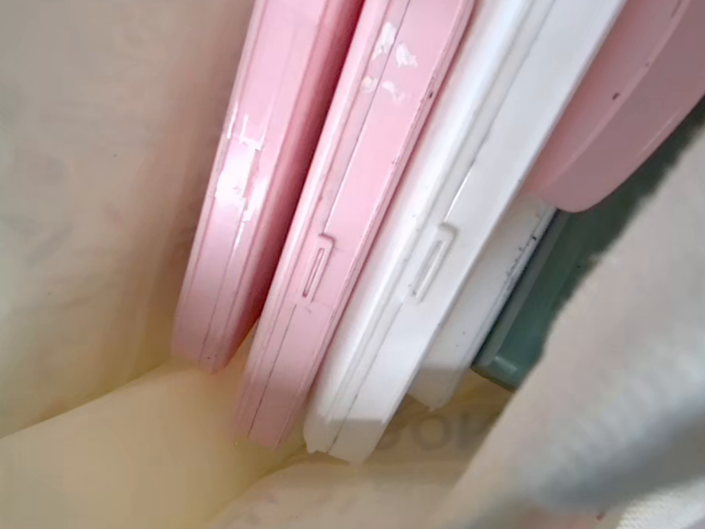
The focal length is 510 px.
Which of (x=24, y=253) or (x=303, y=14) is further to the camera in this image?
(x=24, y=253)

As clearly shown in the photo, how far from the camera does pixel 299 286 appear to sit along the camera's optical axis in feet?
0.50

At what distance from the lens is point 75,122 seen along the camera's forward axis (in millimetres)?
156

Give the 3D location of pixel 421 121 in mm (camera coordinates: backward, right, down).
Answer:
(-131, 16, -33)

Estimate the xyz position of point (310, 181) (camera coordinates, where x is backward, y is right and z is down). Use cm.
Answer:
(-14.5, -1.2, -2.2)

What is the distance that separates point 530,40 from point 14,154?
14.3 centimetres

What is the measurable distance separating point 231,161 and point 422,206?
0.186 feet

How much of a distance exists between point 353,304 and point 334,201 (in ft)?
0.10

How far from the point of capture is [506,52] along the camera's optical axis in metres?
0.12

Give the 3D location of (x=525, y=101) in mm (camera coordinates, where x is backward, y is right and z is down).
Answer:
(-124, 39, -35)

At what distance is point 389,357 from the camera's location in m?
0.15

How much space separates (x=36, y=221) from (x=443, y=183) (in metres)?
0.13

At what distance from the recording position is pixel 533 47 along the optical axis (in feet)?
0.40

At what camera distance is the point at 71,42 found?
0.14 m

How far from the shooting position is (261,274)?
0.17m

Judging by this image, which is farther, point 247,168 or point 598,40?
point 247,168

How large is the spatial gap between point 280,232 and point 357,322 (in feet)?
0.12

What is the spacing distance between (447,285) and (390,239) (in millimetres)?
20

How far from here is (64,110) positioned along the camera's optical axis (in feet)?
0.50

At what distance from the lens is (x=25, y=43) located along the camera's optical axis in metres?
0.14
